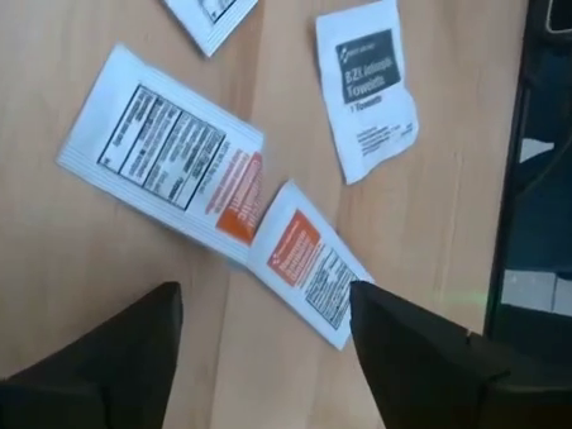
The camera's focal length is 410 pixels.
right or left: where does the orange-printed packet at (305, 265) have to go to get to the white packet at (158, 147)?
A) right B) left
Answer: B
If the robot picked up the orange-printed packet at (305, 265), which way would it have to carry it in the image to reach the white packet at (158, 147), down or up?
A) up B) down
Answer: A
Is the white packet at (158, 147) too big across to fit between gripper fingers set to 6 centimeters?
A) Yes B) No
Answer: B
